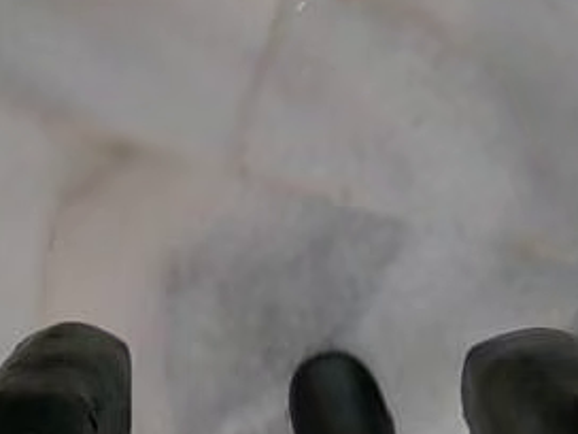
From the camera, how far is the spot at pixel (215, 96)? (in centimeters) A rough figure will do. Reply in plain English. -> About 67 cm.
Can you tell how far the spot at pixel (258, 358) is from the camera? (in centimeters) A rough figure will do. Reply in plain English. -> 66 cm.
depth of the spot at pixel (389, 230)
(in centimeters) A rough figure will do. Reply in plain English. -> Depth: 67 cm.
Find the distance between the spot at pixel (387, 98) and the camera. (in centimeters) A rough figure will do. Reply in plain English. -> Roughly 67 cm.
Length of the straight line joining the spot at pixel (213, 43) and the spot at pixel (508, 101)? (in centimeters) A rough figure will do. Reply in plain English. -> Just about 23 cm.
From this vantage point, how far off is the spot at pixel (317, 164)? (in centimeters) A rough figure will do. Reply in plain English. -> Depth: 67 cm.
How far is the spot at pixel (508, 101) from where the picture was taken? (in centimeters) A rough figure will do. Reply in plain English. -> 67 cm, roughly.
